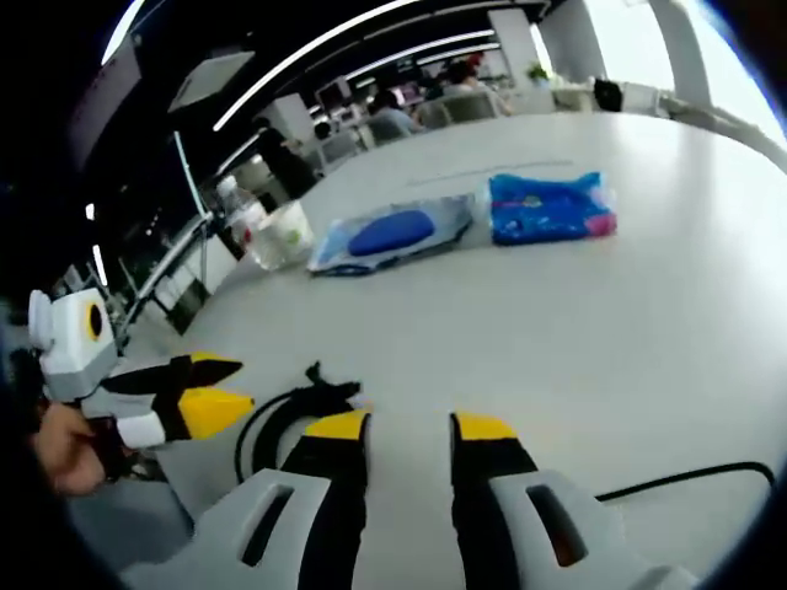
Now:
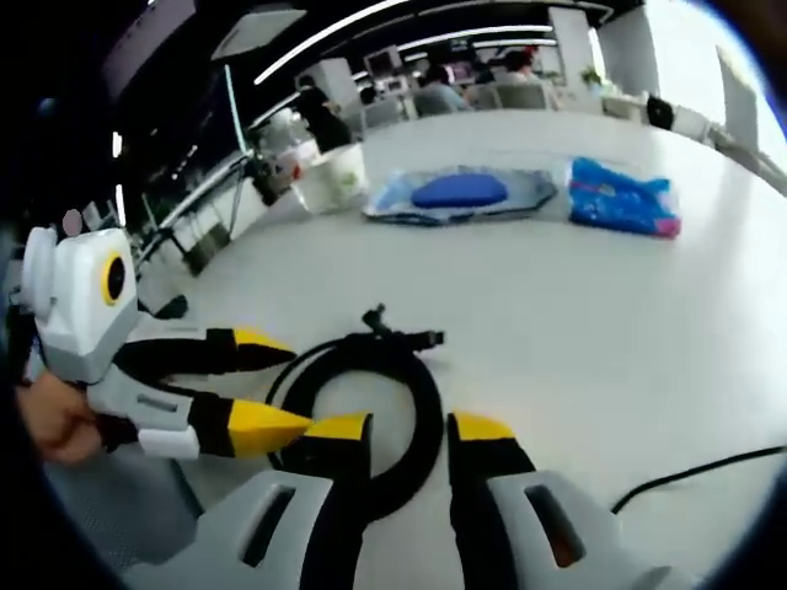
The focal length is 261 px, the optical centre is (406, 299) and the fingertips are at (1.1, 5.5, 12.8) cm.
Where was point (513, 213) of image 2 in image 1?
[435, 248]
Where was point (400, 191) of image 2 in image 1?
[338, 241]
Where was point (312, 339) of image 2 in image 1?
[273, 393]
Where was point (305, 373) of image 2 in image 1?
[269, 421]
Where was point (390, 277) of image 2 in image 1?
[333, 330]
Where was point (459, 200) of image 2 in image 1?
[391, 243]
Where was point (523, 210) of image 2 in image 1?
[444, 244]
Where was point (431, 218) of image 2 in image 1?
[363, 266]
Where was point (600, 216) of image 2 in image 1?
[523, 233]
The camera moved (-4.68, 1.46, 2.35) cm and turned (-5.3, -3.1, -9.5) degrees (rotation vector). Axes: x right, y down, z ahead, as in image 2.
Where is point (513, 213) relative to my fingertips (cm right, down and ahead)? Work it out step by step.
Same point in image 1: (435, 248)
Lens distortion: too large to triangulate
Depth ≈ 21.8 cm
Right of the camera ≈ 10.0 cm
Down from the camera ≈ -8.0 cm
Offset = (right, down, depth) - fingertips = (10.0, -8.0, 21.8) - (1.1, 5.5, 12.8) = (8.9, -13.5, 9.0) cm
Would the fingertips close on that exact spot? no
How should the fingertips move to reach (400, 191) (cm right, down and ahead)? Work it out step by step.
Same point in image 1: (338, 241)
Lens distortion: small
With the camera's turn undone = (338, 241) rotated by (5.3, 3.1, 9.5) degrees = (364, 206)
Parallax in x = 364 - 400 = -36 px
Pixels from centre = 364 - 406 = -42 px
Depth = (focal length · move right - pixels from centre · move ahead) / parallax = (261 · (-4.68) - (-42) · 2.35) / (-36) = (-1221.48 - (-98.7)) / (-36) = -1122.78 / (-36) = 31.2 cm
Right of the camera ≈ -0.7 cm
Down from the camera ≈ -13.8 cm
Offset = (right, down, depth) - fingertips = (-0.7, -13.8, 31.2) - (1.1, 5.5, 12.8) = (-1.8, -19.3, 18.4) cm
Would the fingertips close on that exact spot? no
